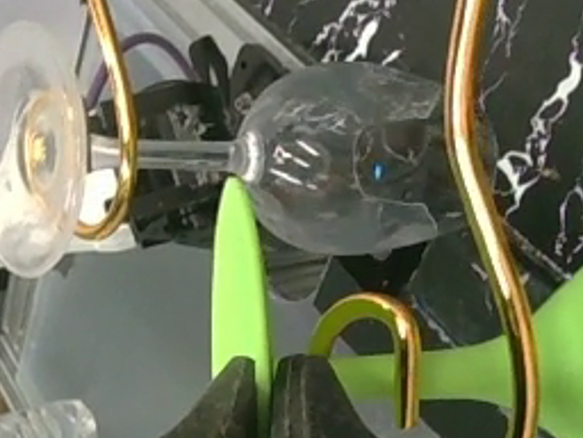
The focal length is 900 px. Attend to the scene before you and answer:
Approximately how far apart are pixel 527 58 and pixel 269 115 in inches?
7.25

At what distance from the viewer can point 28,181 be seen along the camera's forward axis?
0.245 metres

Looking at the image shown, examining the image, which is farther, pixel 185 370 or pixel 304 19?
pixel 185 370

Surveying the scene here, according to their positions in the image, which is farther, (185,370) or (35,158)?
(185,370)

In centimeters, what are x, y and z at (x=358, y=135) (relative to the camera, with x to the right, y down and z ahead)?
(2.3, -2.8, 31.0)

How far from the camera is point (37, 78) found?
0.244 metres

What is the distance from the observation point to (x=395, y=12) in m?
0.505

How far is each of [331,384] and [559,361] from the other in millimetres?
61

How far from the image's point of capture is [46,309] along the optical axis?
916mm

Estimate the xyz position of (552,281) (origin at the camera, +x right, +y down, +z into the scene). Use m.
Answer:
(0.130, 0.031, 0.442)

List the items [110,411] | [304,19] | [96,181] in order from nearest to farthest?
[96,181], [304,19], [110,411]

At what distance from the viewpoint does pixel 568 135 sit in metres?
0.425

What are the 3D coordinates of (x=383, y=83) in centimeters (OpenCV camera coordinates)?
(3.3, -4.8, 32.2)

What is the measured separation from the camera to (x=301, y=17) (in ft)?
1.862

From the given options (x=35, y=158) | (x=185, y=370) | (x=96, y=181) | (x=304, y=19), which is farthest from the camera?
(x=185, y=370)

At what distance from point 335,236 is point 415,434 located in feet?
0.793

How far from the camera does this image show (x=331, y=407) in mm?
114

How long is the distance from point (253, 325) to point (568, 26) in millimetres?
316

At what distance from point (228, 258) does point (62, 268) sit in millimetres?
733

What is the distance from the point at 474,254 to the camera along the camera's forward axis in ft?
1.576

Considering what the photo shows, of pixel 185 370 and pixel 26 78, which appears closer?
pixel 26 78

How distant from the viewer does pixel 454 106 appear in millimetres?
140

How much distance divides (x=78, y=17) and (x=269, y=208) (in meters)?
0.522
